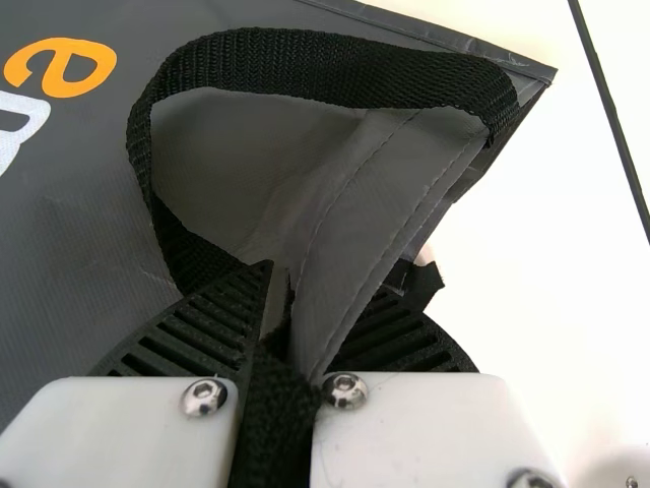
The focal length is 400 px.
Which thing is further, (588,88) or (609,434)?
(588,88)

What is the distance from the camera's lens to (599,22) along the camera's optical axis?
0.46 m

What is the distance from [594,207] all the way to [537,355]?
15.1 cm

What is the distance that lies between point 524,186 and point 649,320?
145 mm

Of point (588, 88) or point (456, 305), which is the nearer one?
point (456, 305)

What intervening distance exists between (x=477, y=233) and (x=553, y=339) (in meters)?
0.10

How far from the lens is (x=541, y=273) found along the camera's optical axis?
31.5 centimetres

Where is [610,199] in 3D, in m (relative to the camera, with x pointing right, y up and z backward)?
(0.259, 0.034, -0.356)

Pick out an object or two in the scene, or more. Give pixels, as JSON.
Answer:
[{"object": "black strap", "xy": [335, 75]}]

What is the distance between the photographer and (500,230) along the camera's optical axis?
32.2 centimetres

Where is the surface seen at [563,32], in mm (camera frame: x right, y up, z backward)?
(270, 233, -444)

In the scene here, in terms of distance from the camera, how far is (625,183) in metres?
0.37

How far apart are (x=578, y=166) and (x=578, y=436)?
0.758ft

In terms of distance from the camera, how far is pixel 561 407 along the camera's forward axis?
28.4 centimetres

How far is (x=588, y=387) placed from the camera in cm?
29.3

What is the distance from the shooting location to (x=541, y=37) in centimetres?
43.1

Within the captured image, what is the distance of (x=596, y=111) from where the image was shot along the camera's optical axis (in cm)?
39.9
